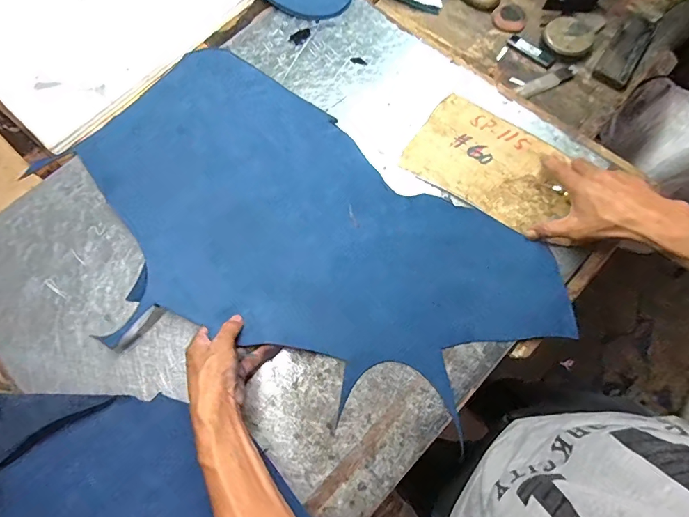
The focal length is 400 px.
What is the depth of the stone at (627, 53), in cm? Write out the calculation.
Edge pixels: (643, 18), (606, 84)
True size ~ 12.3 cm
Size in pixels = sqrt((643 - 606)**2 + (84 - 18)**2) = 76 px
Depth = focal length * true size / size in pixels = 400 * 12.3 / 76 = 64.7 cm
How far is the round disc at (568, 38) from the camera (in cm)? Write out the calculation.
Edge pixels: (541, 38), (595, 38)
True size ~ 8.7 cm
Size in pixels = 595 - 541 = 54 px
Depth = focal length * true size / size in pixels = 400 * 8.7 / 54 = 64.4 cm
